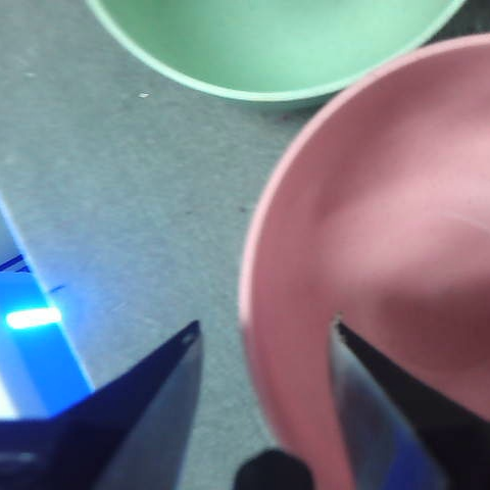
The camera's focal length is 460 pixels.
Q: Point to the green bowl.
A: x=284, y=46
Q: how much the gripper must go left-right, up-down and front-back for touching the red bowl at x=442, y=235 (cm)?
A: right by 7.7 cm; up by 0.3 cm; forward by 7.2 cm
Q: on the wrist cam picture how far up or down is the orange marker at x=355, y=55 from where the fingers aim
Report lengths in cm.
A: I can't see the orange marker here.
